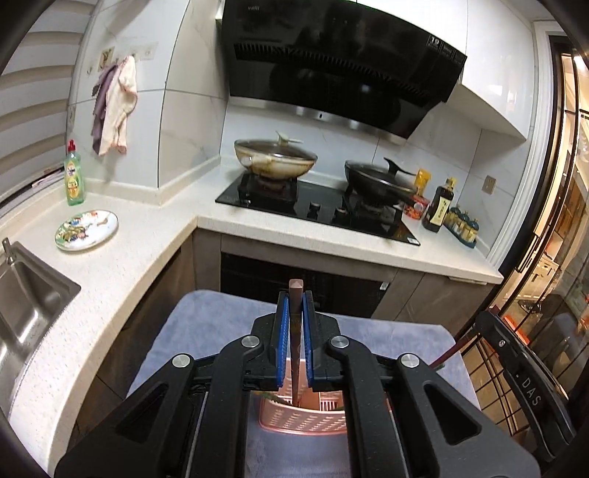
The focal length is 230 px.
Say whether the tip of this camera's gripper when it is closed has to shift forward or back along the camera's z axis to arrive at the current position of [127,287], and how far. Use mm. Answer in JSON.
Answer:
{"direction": "forward", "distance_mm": 203}

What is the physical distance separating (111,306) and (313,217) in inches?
25.07

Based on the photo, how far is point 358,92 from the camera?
0.803 m

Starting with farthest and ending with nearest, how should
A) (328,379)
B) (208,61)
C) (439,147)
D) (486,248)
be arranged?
(439,147) → (486,248) → (208,61) → (328,379)

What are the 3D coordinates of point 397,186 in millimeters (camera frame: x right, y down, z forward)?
(366, -186, 736)

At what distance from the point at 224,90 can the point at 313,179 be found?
63.7 cm

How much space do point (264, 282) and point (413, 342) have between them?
506mm

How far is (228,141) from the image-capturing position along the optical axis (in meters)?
1.065

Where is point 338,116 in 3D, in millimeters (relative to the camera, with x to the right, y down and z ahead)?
(202, -567, 932)

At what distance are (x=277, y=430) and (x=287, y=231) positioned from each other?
0.506 meters

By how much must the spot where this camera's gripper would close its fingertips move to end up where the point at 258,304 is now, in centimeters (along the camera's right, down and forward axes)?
(-8.0, 10.9, 34.9)

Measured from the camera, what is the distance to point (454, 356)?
0.406 metres

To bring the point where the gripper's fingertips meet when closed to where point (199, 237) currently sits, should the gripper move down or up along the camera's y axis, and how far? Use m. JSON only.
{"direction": "up", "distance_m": 0.039}

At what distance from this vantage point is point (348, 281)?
74.3 centimetres

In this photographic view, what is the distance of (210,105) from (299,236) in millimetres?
672

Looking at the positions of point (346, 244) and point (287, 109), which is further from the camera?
point (287, 109)

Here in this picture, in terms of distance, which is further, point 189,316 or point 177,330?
point 189,316

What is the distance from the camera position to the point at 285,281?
0.751 meters

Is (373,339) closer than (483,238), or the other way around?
(373,339)

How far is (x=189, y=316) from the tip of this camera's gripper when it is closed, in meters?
0.370

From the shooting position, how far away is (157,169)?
56.2cm

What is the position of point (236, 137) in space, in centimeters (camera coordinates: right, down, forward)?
(-30.3, -52.0, 105.6)

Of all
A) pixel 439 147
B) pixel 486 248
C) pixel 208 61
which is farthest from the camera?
pixel 439 147

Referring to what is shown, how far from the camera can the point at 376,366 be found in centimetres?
6.1

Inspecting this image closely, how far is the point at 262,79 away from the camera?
80.1 centimetres

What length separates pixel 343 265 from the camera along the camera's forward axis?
2.320 ft

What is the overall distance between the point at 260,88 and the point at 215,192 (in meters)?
0.526
